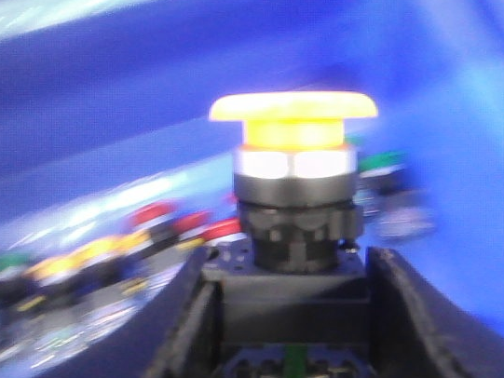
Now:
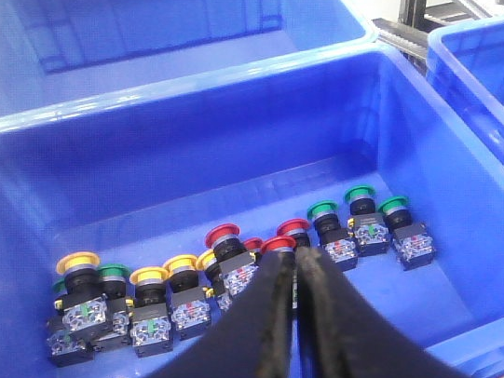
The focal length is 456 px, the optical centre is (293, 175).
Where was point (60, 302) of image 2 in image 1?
out of view
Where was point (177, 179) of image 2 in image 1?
[85, 130]
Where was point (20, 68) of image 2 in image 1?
out of view
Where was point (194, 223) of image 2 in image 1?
[116, 186]
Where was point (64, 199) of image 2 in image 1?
out of view
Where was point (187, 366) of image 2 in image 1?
on the gripper
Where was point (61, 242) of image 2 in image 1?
out of view
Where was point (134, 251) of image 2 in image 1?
[38, 227]
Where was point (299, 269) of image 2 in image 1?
on the gripper
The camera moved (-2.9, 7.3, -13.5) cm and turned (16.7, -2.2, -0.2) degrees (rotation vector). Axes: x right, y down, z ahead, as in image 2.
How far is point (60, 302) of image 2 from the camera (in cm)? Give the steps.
Same point in image 1: out of view, so can't triangulate
Depth by eye ≈ 41.2 cm
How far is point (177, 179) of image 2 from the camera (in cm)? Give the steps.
Same point in image 1: (85, 130)
Lens distortion: small
Without the rotation = (85, 130) rotated by (-16.7, 2.2, 0.2) degrees = (103, 263)
Disparity in y = 263 - 179 = 84 px
Pixels from centre = 263 - 175 = 88 px
Depth = (focal length · move down - pixels from centre · move ahead) / disparity = (456 · 7.3 - 88 · (-13.5)) / 84 = (3328.8 - (-1188)) / 84 = 4516.8 / 84 = 53.8 cm
